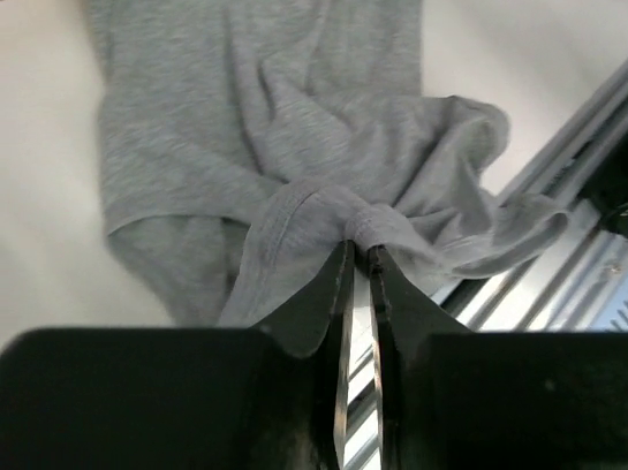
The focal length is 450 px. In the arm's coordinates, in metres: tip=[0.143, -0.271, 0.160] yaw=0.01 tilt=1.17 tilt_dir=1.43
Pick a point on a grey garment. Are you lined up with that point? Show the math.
Grey garment: at (270, 133)
Where the gripper would land if lowered vertically: (364, 255)
Offset right in the image ≈ -0.021 m
Offset up in the image ≈ 0.095 m
Image right, in the arm's axes = (cos(yaw), sin(yaw)) = (cos(0.01), sin(0.01)) = (1.000, 0.010)
Image up, in the arm's axes = (-sin(yaw), cos(yaw)) = (-0.010, 1.000)
Move = offset right * image right + offset up * image up = -0.021 * (1.000, 0.010) + 0.095 * (-0.010, 1.000) = (-0.022, 0.095) m
Goal = tip + move = (0.143, -0.271) + (-0.022, 0.095) = (0.121, -0.176) m
Length of the move = sqrt((-0.022)^2 + 0.095^2) = 0.098 m
Lined up (within 0.02 m)? 0.098 >= 0.02, so no
